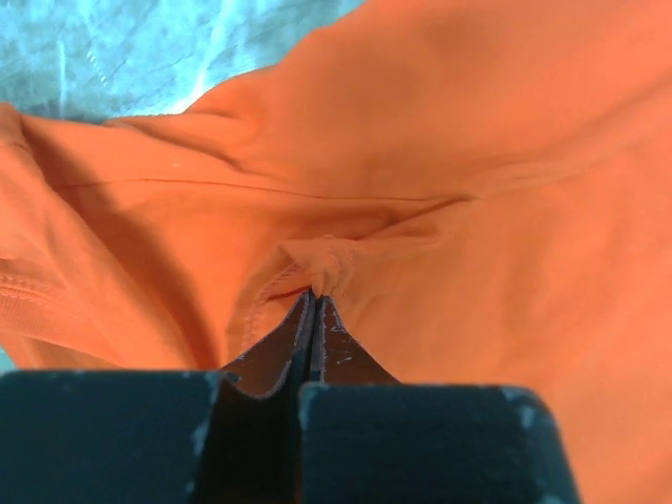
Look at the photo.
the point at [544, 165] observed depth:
16 centimeters
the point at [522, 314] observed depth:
19 centimeters
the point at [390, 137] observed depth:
16 centimeters
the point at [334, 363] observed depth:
8 centimeters
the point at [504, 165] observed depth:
17 centimeters
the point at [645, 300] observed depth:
19 centimeters
